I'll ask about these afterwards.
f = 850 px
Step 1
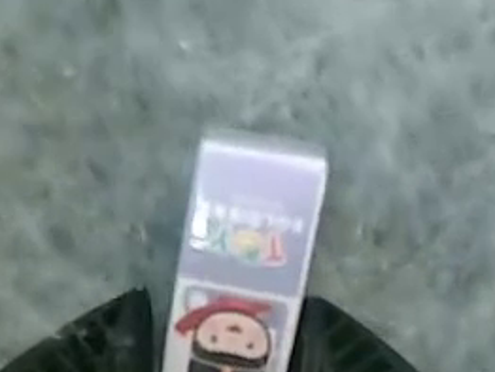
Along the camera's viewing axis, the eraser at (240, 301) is 10.9 centimetres out.
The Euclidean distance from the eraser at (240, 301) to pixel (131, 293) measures 1.7 centimetres.
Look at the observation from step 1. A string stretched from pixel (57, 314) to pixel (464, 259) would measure 5.8 centimetres.
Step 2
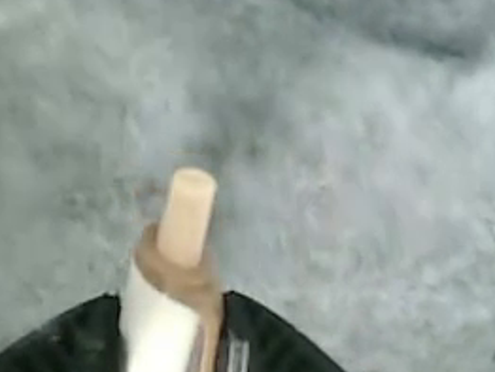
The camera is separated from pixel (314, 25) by 15.2 centimetres.
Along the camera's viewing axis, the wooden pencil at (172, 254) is 12.2 centimetres out.
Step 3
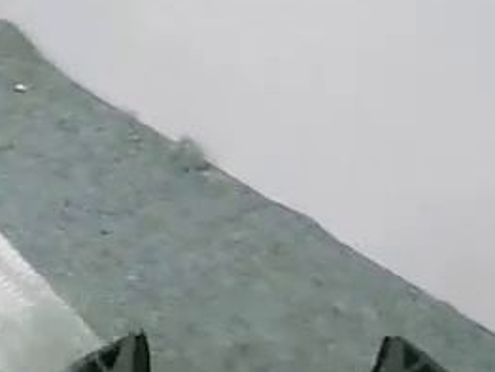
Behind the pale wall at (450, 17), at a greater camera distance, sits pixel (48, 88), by 17.2 centimetres.
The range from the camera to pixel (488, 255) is 55.6 centimetres.
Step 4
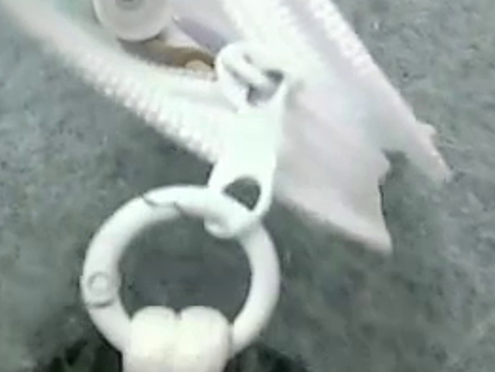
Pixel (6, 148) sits 27.9 centimetres from the camera.
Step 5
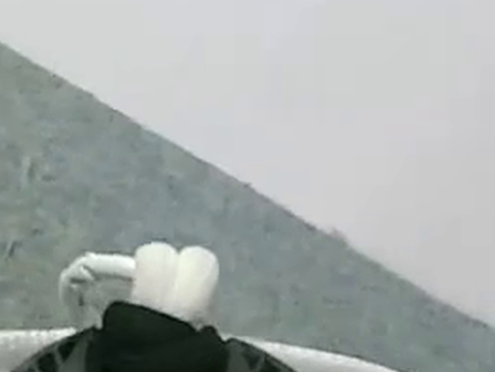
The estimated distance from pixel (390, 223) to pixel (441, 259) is 3.8 centimetres.
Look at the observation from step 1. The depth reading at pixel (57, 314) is 12.1 centimetres.
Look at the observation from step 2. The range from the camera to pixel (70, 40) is 14.7 centimetres.
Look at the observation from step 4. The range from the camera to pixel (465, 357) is 31.1 centimetres.
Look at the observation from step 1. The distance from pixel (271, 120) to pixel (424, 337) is 3.7 centimetres.
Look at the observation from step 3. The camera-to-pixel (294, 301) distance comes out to 50.8 centimetres.
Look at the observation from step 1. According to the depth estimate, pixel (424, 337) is 12.0 centimetres from the camera.
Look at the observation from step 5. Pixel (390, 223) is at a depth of 53.7 centimetres.
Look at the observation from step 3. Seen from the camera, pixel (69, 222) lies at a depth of 52.0 centimetres.
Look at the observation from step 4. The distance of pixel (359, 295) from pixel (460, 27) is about 17.2 centimetres.
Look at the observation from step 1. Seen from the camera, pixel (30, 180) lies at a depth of 11.8 centimetres.
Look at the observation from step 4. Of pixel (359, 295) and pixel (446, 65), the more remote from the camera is pixel (446, 65).
